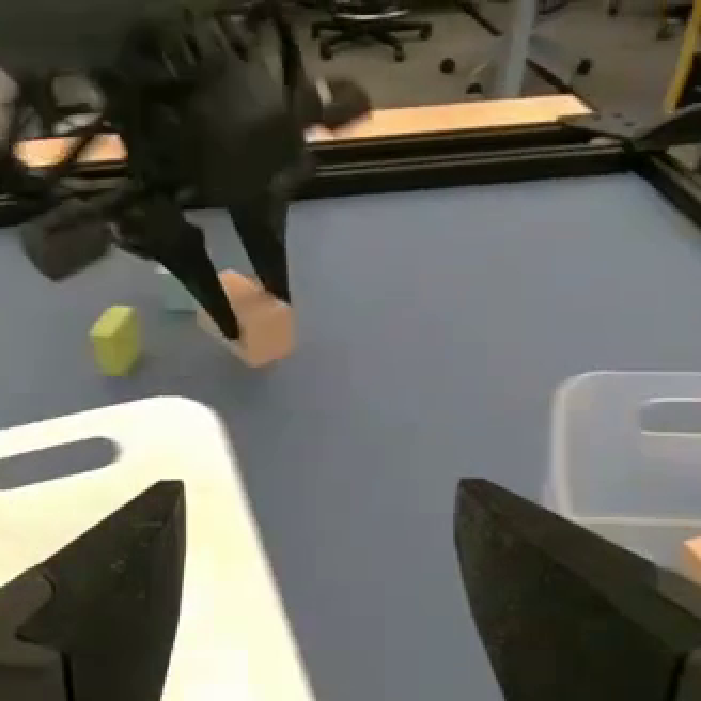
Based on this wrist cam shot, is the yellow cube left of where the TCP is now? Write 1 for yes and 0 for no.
1
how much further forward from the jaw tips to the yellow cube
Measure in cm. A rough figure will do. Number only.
29
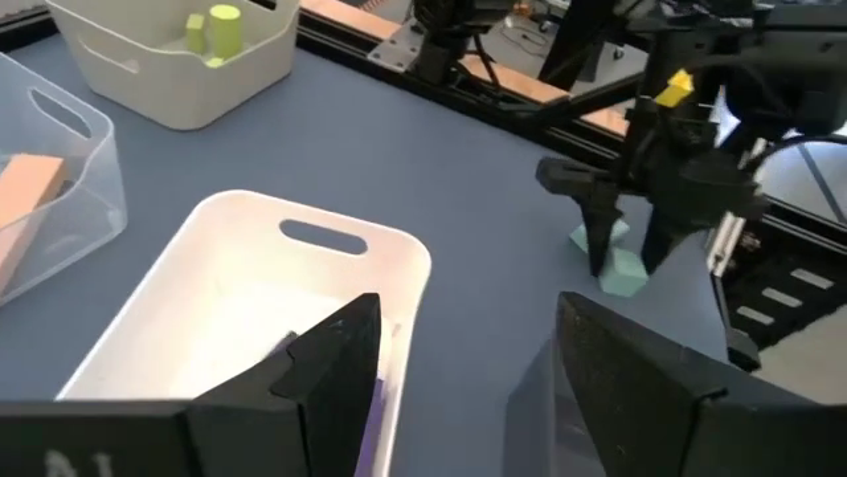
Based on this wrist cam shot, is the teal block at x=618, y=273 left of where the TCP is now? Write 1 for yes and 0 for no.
0
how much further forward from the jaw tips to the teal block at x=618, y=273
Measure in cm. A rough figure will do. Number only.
25
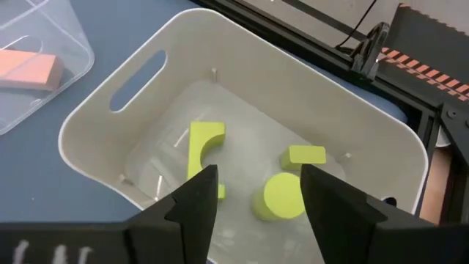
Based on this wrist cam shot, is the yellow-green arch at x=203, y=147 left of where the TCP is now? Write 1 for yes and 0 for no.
1
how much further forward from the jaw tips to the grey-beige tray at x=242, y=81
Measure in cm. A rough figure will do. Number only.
12
